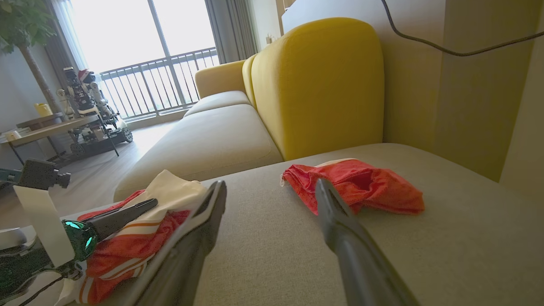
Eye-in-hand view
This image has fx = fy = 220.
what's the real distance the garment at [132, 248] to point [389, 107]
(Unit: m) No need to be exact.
roughly 0.66m

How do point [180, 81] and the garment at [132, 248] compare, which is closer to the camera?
the garment at [132, 248]

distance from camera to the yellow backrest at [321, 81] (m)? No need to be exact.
roughly 0.60m

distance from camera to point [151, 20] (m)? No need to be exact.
roughly 3.34m

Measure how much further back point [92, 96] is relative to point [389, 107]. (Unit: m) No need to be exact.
roughly 1.92m

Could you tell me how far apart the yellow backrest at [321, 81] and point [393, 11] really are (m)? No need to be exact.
roughly 0.23m

